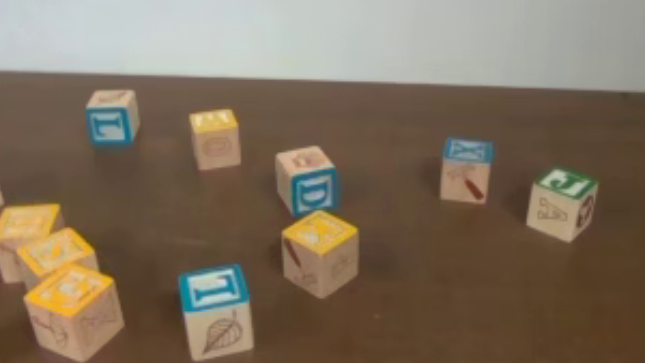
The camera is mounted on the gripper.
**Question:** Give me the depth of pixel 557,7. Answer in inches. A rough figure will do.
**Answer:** Approximately 23 inches.

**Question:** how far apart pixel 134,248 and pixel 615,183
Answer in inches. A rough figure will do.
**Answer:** Approximately 13 inches.

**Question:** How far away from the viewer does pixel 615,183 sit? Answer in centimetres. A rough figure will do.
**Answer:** Approximately 47 centimetres.

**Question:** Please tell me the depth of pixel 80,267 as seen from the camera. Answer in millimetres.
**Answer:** Approximately 355 millimetres.

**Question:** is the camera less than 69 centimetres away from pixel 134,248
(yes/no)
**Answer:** Yes.

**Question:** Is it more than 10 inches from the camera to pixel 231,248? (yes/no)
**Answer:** Yes.

